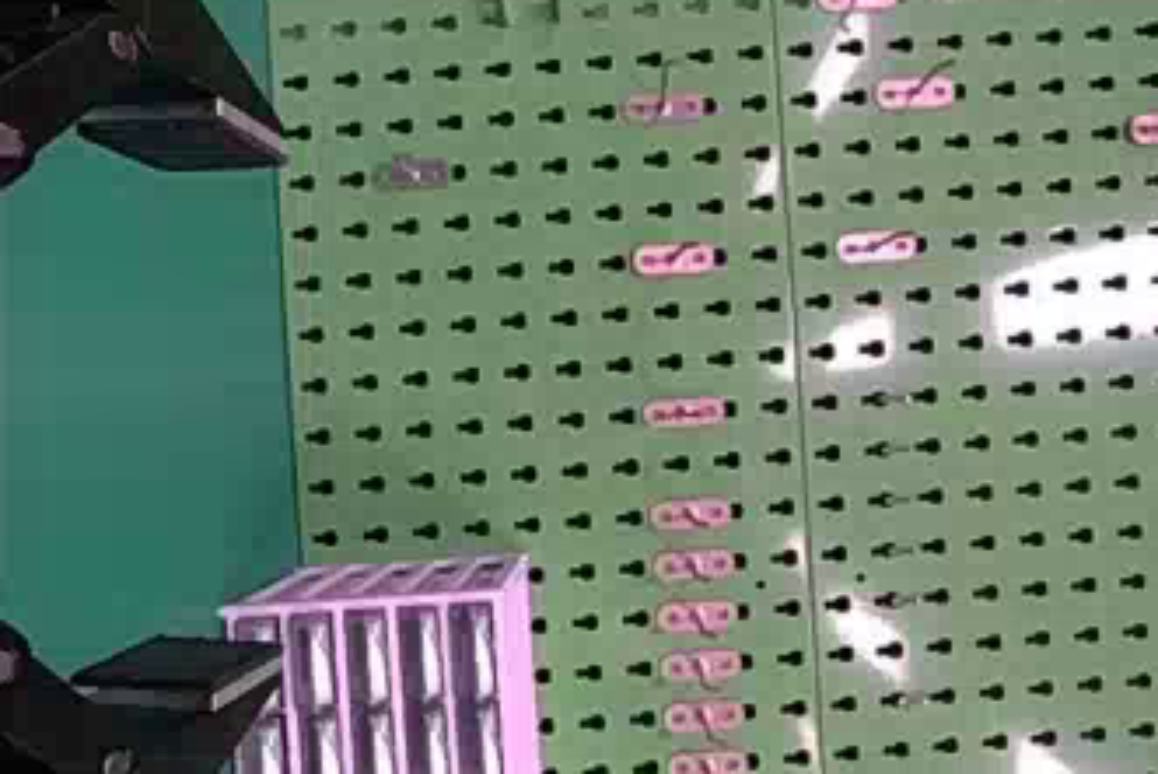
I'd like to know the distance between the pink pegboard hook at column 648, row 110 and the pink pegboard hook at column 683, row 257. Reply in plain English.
In the real scene, the pink pegboard hook at column 648, row 110 and the pink pegboard hook at column 683, row 257 are separated by 15.0 centimetres, point to point.
